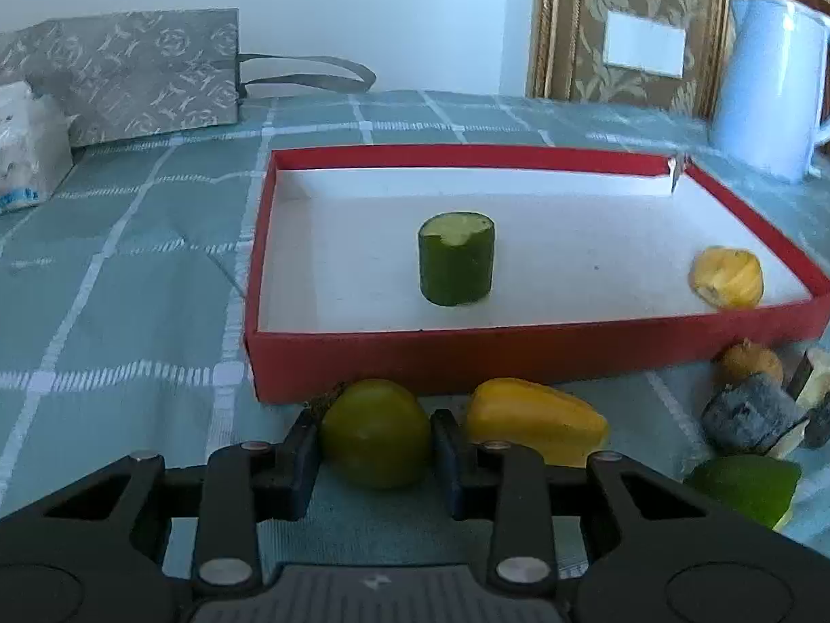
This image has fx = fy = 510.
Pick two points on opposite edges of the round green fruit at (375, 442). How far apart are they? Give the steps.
Real size ≈ 3.2 cm
Edge pixels: (375, 379), (375, 490)
Size in pixels = 490 − 379 = 111 px
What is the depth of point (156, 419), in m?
0.174
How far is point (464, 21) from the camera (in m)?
0.712
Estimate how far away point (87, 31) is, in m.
0.378
